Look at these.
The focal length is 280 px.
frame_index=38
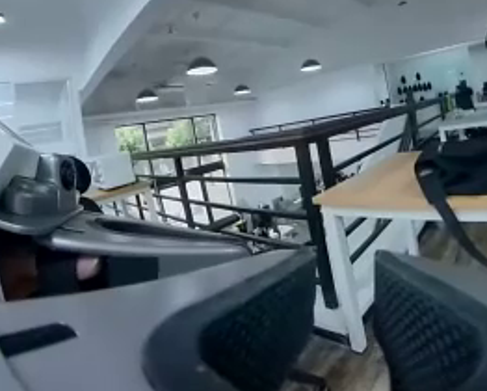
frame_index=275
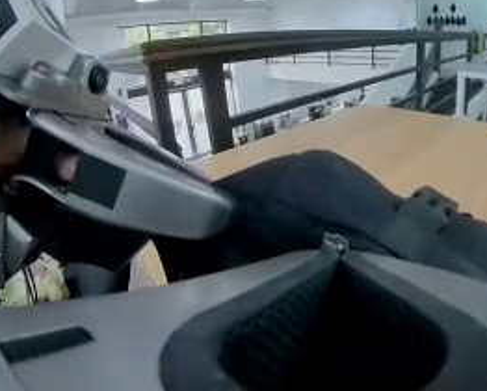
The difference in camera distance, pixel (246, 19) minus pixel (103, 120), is 542cm.
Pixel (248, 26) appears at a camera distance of 567cm.
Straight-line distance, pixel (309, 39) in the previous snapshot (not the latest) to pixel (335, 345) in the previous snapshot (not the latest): 666cm.
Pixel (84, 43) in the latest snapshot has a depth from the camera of 548cm.
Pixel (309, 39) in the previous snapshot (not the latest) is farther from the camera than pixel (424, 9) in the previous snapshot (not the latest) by 180cm.
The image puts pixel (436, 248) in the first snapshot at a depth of 163cm.
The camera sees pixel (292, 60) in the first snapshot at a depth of 635cm.
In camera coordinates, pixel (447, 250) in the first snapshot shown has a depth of 156cm.
